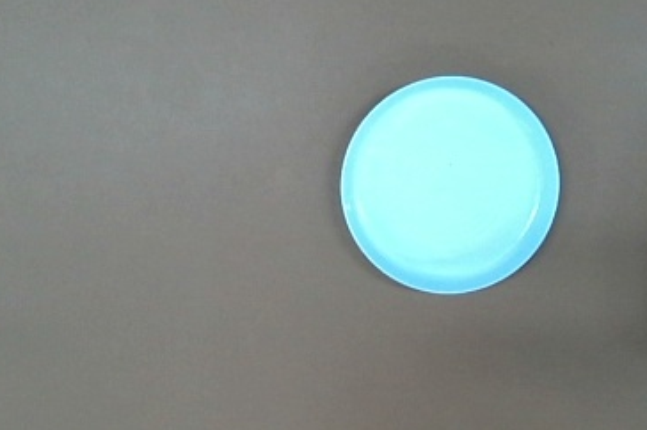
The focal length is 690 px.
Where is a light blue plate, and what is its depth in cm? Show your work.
Position in the image: (450, 167)
Edges: (372, 262), (527, 107)
Size in the image = sqrt((527 - 372)^2 + (262 - 107)^2) = 219 px
Physical size ≈ 18.6 cm
Distance from the camera = focal length * physical size / size in the image = 690 * 18.6 / 219 = 58.6 cm
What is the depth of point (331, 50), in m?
0.60
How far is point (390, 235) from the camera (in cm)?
61.2
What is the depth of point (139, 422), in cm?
65.9
